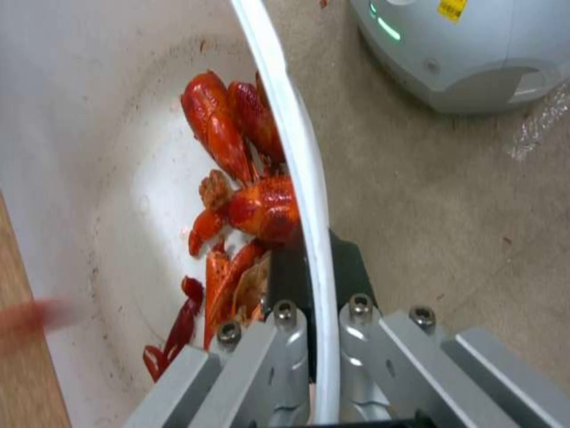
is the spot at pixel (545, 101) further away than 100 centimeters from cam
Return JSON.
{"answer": false}
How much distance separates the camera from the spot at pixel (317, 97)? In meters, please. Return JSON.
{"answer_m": 0.832}
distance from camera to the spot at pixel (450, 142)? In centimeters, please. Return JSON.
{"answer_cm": 70.7}
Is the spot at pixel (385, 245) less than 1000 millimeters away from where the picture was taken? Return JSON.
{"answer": true}
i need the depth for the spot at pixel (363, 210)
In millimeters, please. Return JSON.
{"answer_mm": 774}
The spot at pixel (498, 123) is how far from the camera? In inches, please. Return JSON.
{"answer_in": 26.6}
